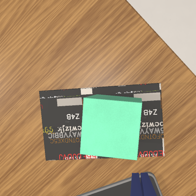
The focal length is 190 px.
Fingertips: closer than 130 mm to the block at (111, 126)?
Yes
